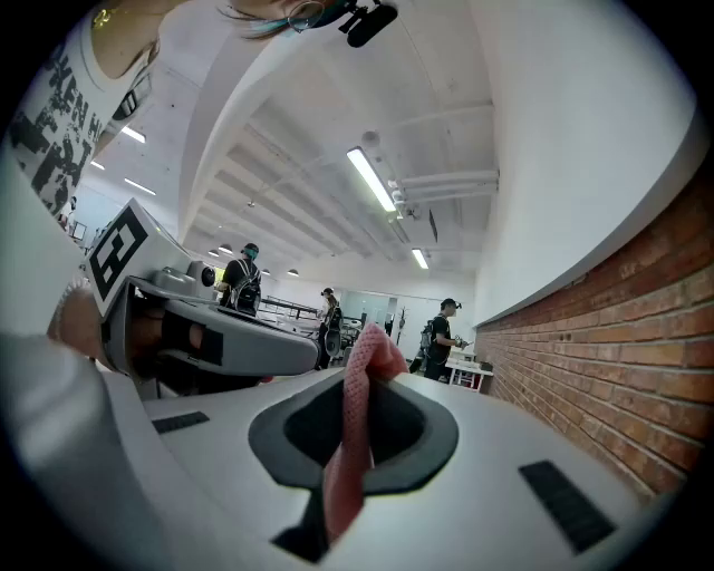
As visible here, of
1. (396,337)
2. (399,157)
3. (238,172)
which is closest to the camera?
(399,157)

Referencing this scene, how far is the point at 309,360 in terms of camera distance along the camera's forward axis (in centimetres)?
9.7

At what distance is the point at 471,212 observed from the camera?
256.5 centimetres

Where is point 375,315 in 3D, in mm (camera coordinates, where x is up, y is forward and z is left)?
(-1055, 5397, -527)

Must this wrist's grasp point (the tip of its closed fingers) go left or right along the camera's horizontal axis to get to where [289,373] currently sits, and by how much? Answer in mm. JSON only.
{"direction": "left", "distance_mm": 34}

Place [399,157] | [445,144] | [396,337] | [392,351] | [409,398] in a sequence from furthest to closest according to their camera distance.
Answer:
[396,337] → [399,157] → [445,144] → [392,351] → [409,398]

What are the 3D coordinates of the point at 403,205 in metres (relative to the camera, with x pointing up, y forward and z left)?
(1.194, 2.428, -0.682)

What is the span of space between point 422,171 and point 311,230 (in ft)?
10.621

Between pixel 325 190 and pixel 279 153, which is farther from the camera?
pixel 325 190

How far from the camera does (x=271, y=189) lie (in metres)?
3.036

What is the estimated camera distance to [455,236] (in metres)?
3.412

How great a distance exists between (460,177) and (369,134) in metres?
1.103

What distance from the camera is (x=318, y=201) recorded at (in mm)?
3461

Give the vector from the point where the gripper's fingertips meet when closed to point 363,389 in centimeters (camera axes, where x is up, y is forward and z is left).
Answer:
(-0.5, -2.5, -0.9)

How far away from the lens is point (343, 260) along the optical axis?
563.8cm

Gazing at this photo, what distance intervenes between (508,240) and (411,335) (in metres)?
4.127

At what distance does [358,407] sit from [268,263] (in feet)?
20.538

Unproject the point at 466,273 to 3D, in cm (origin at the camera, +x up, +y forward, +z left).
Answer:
(28.4, 480.1, -341.3)

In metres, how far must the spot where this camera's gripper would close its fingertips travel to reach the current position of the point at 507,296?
1.754

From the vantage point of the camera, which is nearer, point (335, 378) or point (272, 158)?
point (335, 378)

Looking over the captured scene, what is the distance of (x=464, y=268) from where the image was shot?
185.63 inches

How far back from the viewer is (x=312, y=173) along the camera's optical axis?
2.621 meters

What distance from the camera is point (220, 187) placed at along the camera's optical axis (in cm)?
298.6

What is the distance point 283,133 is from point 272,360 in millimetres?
3031

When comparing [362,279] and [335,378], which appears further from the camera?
[362,279]

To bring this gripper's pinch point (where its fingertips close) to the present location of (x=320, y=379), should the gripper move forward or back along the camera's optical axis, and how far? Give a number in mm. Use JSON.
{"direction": "back", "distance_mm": 24}

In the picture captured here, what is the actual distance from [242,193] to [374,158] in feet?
9.924
